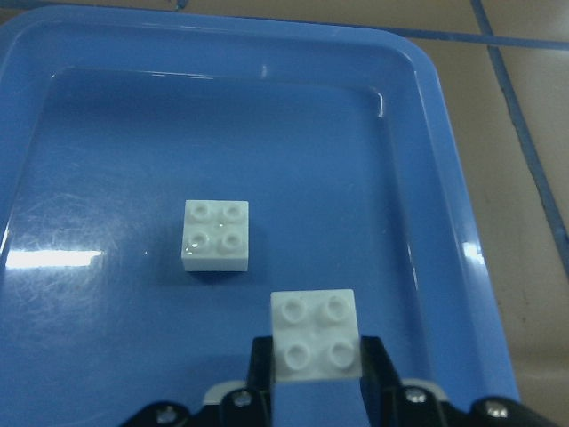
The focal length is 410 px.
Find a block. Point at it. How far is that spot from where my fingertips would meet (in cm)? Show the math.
Where the fingertips would meet: pixel (317, 365), depth ≈ 16.0 cm
Block: pixel (216, 224), depth ≈ 20.2 cm
Forward = object depth - fingertip depth = 20.2 - 16.0 = 4.2 cm
Right of the fingertips ≈ -4.7 cm
Down from the fingertips ≈ -5.3 cm
Distance = sqrt(forward^2 + right^2 + down^2) = sqrt(4.2^2 + (-4.7)^2 + (-5.3)^2) = 8.2 cm
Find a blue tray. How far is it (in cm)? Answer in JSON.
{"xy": [137, 111], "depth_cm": 25.5}
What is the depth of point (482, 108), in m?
0.30
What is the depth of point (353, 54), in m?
0.27
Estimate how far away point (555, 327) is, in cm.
22.4
